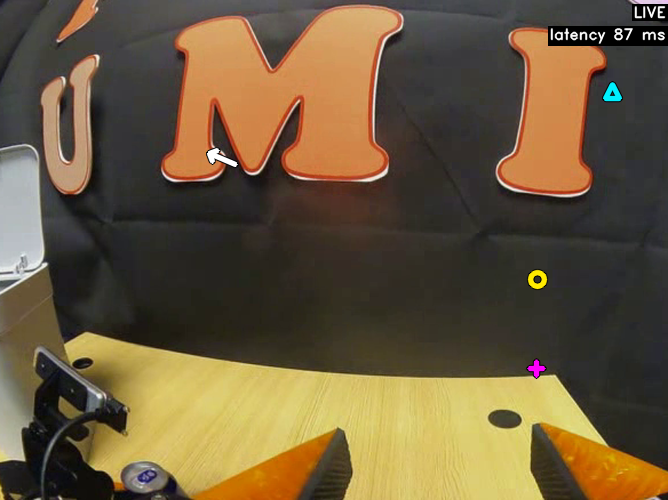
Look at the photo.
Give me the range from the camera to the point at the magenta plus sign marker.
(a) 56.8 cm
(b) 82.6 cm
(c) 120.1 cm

(a) 56.8 cm

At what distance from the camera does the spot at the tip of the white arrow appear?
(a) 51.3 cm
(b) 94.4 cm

(a) 51.3 cm

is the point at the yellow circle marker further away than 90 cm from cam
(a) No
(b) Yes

(a) No

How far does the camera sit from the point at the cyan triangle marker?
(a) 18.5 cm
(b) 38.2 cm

(b) 38.2 cm

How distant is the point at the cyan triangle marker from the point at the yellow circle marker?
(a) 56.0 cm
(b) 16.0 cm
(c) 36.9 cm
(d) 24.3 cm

(c) 36.9 cm

